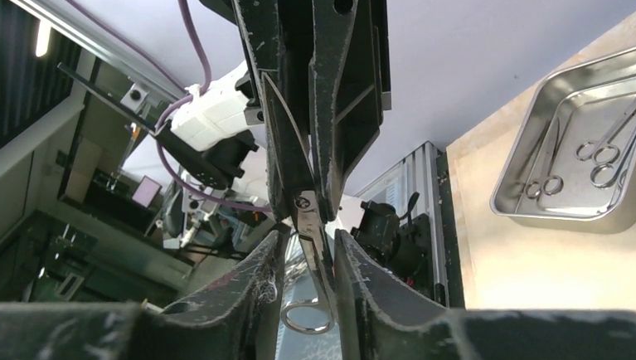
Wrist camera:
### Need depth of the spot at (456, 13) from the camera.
About 61.8 cm from the camera.

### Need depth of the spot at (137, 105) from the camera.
About 79.8 cm from the camera.

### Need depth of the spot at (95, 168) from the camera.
About 445.9 cm from the camera.

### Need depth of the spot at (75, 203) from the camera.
About 465.3 cm from the camera.

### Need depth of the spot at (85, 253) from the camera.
About 468.0 cm from the camera.

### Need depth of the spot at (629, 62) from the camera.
About 46.3 cm from the camera.

